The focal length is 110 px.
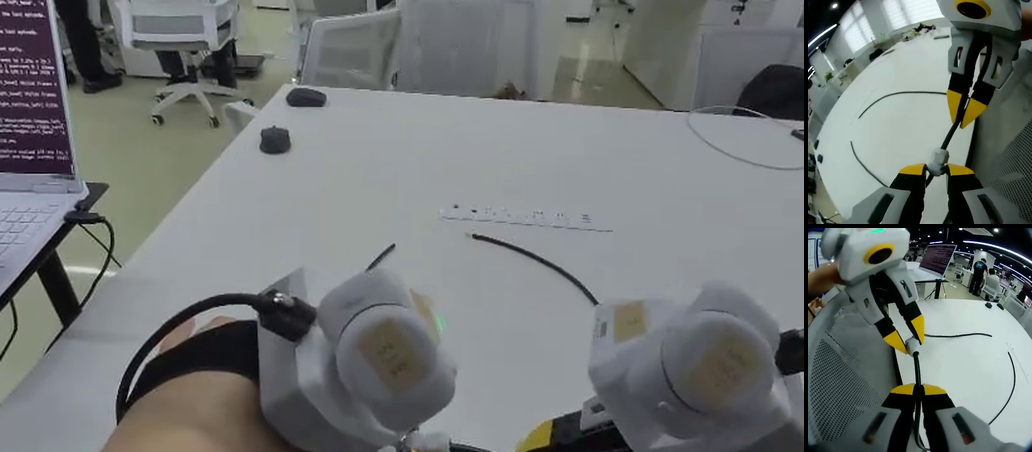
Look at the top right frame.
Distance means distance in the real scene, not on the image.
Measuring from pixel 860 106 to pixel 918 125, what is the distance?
16.18 inches

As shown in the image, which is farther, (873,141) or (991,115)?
(873,141)

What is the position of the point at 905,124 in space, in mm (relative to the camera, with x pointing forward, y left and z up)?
(357, 50, -42)

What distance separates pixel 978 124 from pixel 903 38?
149.6 centimetres

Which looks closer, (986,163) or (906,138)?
(986,163)

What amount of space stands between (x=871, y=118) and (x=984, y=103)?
1.489 ft

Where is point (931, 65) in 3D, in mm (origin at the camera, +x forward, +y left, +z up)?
(548, -58, 260)

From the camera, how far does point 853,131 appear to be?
445 mm

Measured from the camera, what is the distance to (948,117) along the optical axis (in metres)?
0.32

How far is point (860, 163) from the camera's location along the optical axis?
1.061 ft

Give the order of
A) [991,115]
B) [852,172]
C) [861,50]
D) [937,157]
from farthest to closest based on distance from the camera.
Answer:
1. [861,50]
2. [852,172]
3. [991,115]
4. [937,157]

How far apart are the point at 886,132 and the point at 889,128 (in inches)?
0.83

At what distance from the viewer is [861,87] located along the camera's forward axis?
72.0 cm

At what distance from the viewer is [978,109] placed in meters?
0.10

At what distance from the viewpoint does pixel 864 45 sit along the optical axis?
264.6 centimetres

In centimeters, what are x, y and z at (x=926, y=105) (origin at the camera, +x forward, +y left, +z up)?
(37.5, -2.5, 2.3)

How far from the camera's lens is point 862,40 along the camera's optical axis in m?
2.50

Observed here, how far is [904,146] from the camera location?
30.8 centimetres

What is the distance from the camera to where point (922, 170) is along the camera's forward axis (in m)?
0.09

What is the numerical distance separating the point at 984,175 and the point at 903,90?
1.479 ft

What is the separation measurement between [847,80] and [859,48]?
4.135 ft

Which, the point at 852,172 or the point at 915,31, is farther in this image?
the point at 915,31

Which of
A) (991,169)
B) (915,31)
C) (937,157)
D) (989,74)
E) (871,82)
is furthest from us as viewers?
(915,31)
